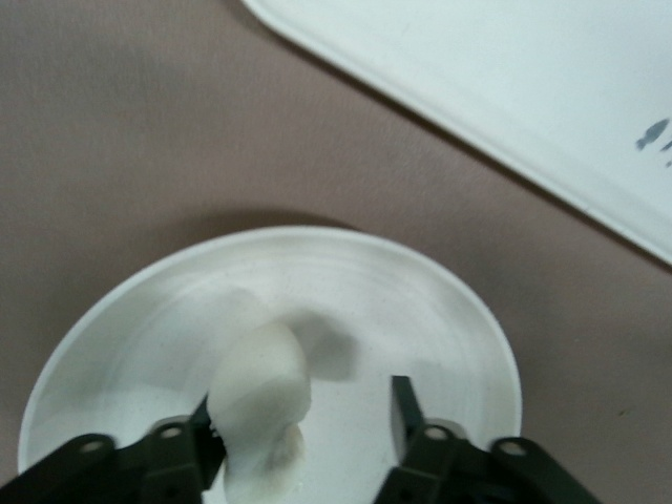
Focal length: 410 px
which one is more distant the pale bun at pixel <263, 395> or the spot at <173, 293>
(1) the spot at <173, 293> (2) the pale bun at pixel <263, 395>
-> 1
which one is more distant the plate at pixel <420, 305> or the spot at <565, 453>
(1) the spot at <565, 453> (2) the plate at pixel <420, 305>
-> 1
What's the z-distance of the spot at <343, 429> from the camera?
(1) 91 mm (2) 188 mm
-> 2
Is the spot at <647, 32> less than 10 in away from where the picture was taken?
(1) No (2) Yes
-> 2
